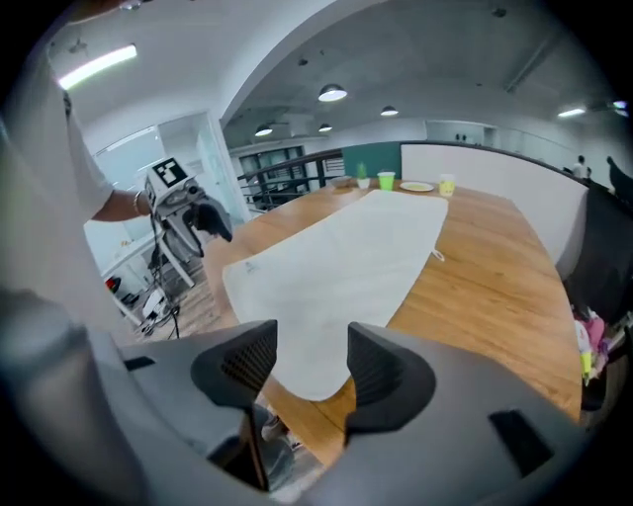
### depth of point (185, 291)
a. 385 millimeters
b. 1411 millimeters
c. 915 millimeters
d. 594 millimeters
b

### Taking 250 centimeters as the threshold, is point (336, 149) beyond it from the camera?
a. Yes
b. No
b

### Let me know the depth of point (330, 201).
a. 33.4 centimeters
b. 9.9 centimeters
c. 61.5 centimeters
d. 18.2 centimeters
c

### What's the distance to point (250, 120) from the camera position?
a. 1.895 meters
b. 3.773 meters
b

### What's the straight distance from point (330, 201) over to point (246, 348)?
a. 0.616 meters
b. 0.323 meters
a

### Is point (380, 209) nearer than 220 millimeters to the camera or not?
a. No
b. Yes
a

